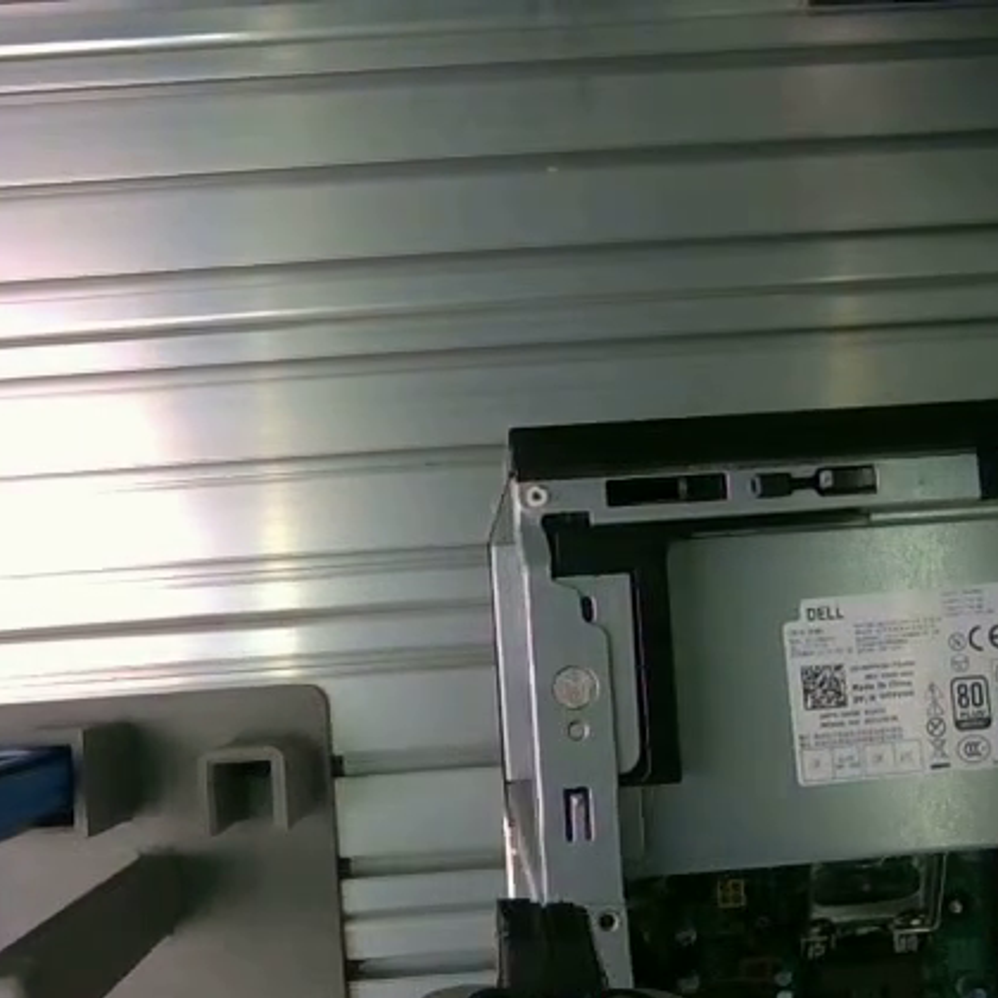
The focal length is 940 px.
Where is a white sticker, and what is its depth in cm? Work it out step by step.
Position in the image: (992, 676)
Opposite edges: (945, 589), (962, 769)
Apparent size = √((962 − 945)² + (769 − 589)²) = 181 px
Actual size ≈ 4.2 cm
Depth = focal length × actual size / apparent size = 940 × 4.2 / 181 = 21.8 cm
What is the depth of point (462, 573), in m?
0.373
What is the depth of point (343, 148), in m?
0.382
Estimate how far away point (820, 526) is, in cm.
21.6
